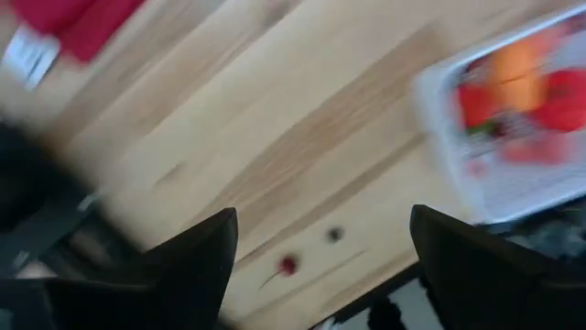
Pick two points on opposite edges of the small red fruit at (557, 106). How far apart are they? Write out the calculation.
True span ≈ 5.3 cm
Endpoints: (557, 71), (557, 129)
Span in the image = 129 − 71 = 58 px
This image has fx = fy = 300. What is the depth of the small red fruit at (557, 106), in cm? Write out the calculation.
Distance = focal length × true span ÷ span in the image = 300 × 5.3 ÷ 58 = 27.4 cm
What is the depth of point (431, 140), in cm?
32.4
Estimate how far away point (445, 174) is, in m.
0.337
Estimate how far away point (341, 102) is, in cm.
30.6
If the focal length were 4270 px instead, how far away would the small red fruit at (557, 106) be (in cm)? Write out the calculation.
Distance = focal length × true span ÷ span in the image = 4270 × 5.3 ÷ 58 = 390.2 cm
